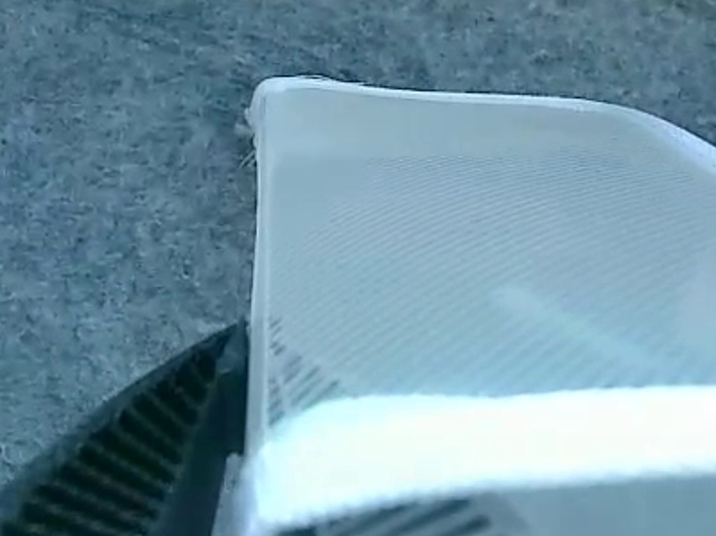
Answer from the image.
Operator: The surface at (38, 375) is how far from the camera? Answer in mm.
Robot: 260
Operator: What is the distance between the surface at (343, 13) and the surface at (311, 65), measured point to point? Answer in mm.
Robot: 23
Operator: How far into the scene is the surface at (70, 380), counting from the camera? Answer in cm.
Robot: 26.0
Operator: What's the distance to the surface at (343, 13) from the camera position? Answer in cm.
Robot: 28.9
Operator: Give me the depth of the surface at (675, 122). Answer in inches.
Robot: 11.4
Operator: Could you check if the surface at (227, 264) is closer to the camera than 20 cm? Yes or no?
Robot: No
